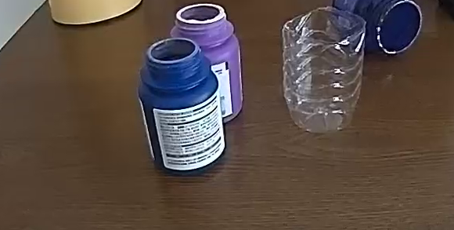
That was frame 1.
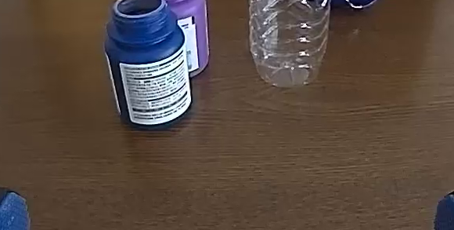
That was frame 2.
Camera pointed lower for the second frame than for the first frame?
Yes.
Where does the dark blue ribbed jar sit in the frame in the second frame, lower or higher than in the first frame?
Higher.
